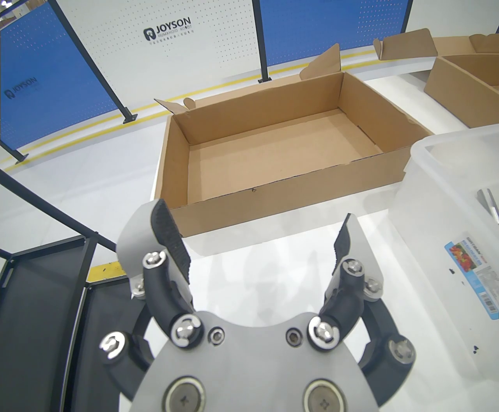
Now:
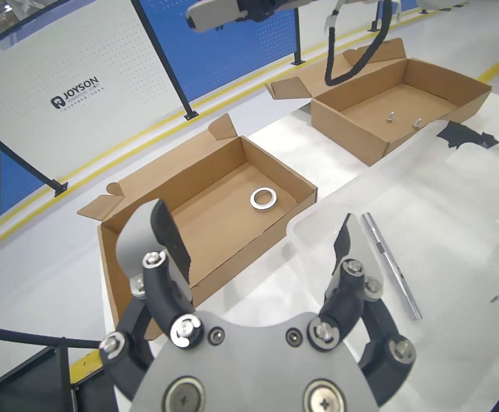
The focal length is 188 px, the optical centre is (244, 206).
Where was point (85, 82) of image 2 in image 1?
[178, 21]
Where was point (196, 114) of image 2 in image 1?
[272, 81]
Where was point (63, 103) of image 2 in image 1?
[153, 37]
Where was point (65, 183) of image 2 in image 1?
[135, 114]
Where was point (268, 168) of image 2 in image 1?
[367, 112]
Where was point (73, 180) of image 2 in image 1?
[143, 113]
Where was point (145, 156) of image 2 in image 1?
hidden
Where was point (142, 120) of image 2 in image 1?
[219, 73]
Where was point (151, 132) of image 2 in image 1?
[223, 88]
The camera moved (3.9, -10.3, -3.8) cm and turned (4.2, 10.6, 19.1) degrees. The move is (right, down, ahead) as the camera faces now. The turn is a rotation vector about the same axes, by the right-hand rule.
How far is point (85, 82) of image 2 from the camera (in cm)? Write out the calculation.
Same point in image 1: (178, 21)
Lens distortion: too large to triangulate
Estimated depth ≈ 127.3 cm
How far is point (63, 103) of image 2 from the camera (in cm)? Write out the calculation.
Same point in image 1: (153, 37)
Lens distortion: too large to triangulate
Estimated depth ≈ 125.7 cm
